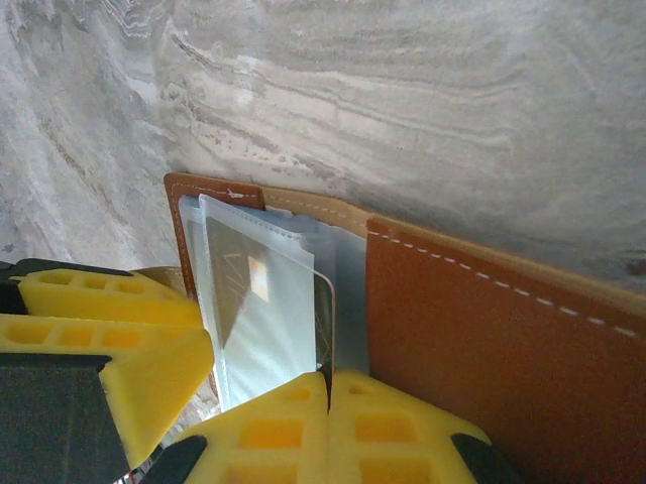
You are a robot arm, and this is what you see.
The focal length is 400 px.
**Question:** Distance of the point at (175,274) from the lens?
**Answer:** approx. 16.5 cm

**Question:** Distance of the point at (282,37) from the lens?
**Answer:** approx. 9.0 cm

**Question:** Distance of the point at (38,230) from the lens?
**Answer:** approx. 40.7 cm

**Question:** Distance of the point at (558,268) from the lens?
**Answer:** approx. 6.4 cm

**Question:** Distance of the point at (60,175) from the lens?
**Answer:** approx. 27.4 cm

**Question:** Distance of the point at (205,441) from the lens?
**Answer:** approx. 6.2 cm

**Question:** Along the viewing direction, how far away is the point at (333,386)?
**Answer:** approx. 8.1 cm

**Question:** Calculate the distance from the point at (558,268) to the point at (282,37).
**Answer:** approx. 7.5 cm

